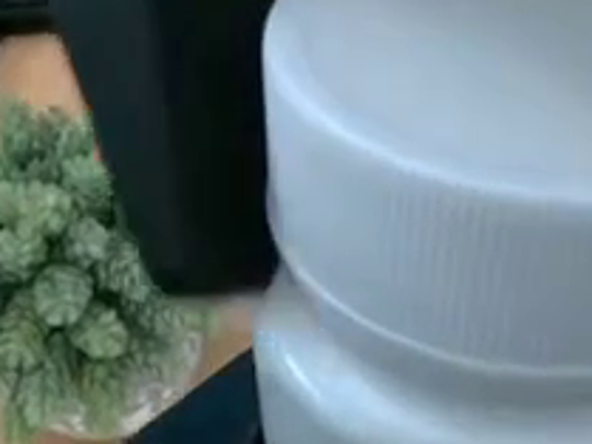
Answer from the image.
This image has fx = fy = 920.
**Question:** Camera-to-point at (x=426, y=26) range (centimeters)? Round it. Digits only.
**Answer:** 6

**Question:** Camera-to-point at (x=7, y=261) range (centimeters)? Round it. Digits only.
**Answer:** 35

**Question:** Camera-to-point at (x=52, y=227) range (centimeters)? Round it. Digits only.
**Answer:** 36

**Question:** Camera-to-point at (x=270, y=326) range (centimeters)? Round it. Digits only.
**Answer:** 7

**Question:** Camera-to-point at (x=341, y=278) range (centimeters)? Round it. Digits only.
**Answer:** 6

